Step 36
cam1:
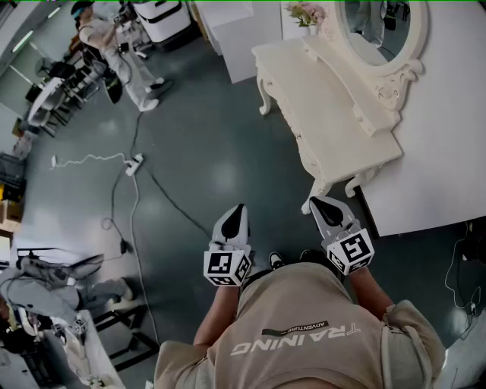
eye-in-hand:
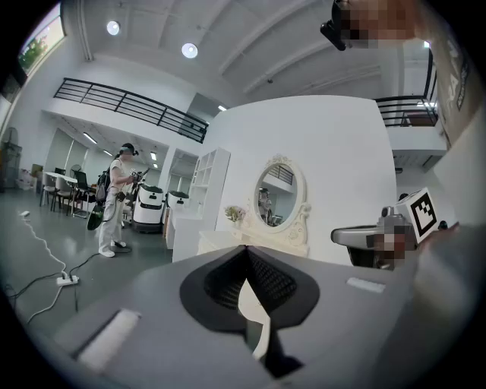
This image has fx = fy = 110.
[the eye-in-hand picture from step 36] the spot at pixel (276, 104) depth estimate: 1.25 m
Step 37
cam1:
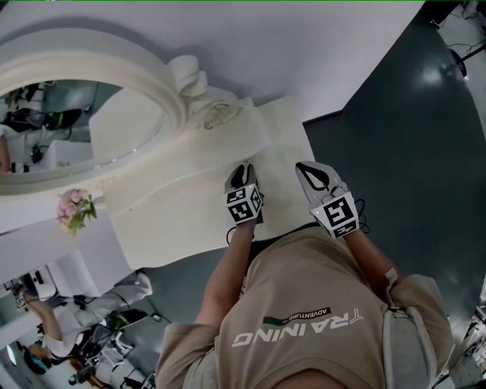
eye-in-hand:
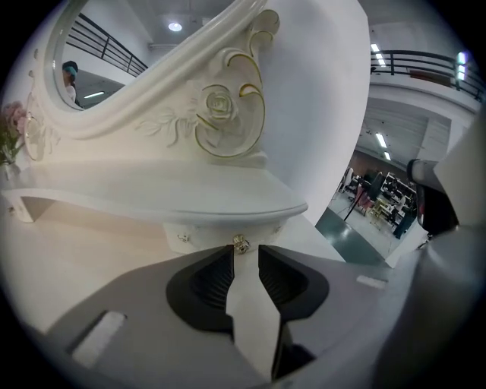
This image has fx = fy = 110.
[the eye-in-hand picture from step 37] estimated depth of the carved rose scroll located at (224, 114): 0.15 m
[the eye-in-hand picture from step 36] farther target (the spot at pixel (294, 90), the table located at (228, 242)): the spot at pixel (294, 90)
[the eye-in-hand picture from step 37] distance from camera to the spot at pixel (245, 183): 0.16 m
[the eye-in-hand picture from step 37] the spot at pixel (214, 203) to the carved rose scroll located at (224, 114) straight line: 0.13 m
